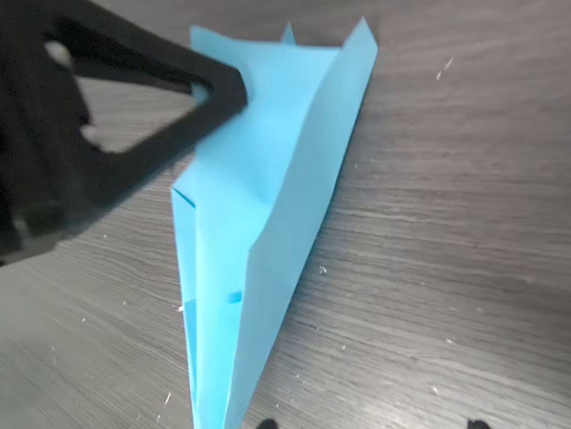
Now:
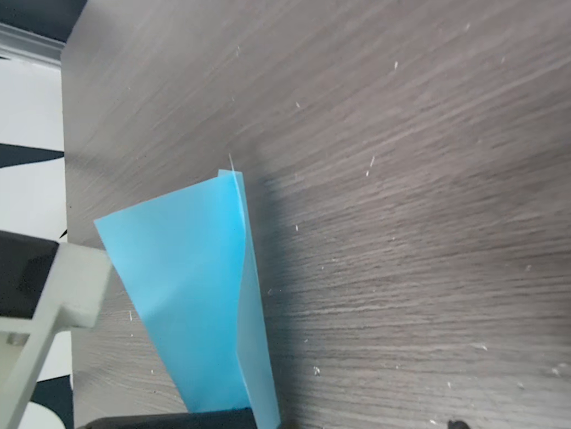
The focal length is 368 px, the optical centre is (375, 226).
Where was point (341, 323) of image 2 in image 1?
[365, 227]
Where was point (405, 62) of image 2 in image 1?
out of view
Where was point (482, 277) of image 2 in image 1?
[548, 212]
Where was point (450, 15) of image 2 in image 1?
out of view
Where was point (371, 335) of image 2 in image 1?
[399, 246]
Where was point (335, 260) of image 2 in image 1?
[374, 160]
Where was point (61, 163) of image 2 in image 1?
out of view
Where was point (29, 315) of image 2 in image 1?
moved
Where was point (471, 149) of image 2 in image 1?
out of view
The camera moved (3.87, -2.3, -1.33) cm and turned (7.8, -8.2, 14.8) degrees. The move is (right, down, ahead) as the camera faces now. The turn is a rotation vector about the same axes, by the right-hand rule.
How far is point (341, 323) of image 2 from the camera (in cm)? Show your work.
In image 1: (365, 227)
Lens distortion: small, but non-square pixels can throw off triangulation
Estimated depth: about 17.9 cm
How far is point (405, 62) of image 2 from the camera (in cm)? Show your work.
In image 1: out of view, so can't triangulate
Estimated depth: about 15.7 cm
